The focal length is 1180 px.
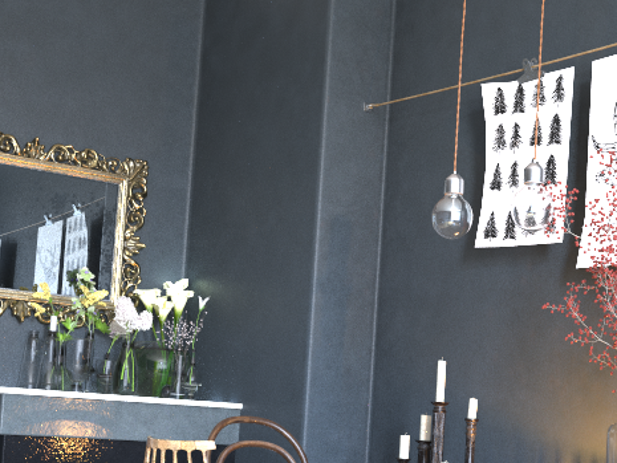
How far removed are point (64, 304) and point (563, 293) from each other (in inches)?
89.1

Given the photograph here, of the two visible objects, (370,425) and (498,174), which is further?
(370,425)

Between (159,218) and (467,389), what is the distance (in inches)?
74.2

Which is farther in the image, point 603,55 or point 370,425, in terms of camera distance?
point 370,425

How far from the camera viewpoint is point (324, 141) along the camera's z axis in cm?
454

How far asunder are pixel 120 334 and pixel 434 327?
1.53 metres

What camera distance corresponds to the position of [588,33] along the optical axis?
3.82 m

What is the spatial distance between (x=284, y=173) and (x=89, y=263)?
3.29 feet

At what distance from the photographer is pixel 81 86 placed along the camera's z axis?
17.1 feet

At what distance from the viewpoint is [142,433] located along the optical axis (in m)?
4.54

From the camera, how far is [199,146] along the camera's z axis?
544 centimetres

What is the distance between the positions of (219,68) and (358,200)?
115cm

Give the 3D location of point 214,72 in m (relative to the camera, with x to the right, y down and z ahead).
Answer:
(-0.42, -0.71, 5.41)

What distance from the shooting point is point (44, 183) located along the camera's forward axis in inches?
199

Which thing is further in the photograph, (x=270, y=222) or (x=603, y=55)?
(x=270, y=222)

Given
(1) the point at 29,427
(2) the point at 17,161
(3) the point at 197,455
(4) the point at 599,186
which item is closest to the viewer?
(4) the point at 599,186

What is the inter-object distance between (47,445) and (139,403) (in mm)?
393

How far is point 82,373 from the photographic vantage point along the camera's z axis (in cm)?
485

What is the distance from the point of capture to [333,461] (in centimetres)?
441

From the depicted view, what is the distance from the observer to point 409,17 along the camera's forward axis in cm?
469

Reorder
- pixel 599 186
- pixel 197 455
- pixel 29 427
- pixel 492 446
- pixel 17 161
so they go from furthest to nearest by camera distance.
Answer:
pixel 17 161 > pixel 197 455 > pixel 29 427 > pixel 492 446 > pixel 599 186

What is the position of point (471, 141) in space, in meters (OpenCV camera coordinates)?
(0.59, -0.32, 4.24)

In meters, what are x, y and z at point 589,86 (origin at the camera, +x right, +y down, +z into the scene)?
(0.90, -0.46, 3.77)
